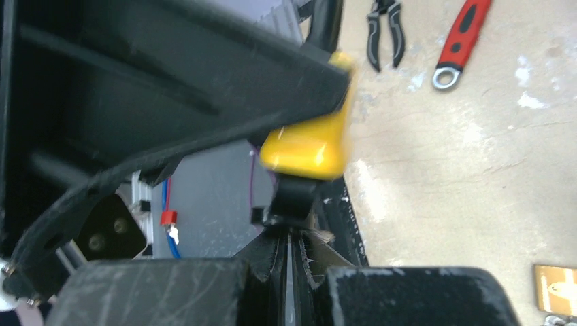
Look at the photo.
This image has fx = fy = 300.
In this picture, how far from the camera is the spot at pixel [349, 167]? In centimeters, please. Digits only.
45.7
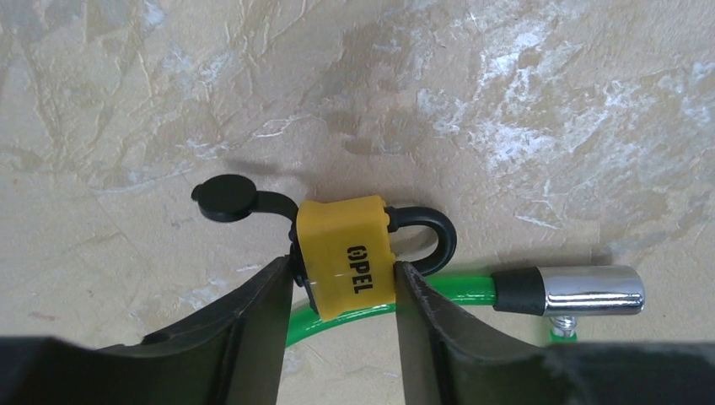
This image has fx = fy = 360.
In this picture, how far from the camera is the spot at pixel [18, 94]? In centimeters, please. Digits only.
14.7
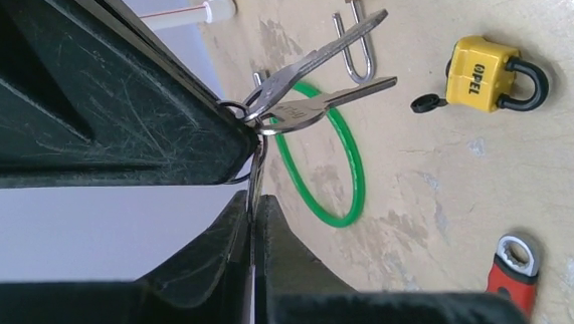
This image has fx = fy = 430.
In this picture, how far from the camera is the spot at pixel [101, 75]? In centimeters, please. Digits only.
9.1
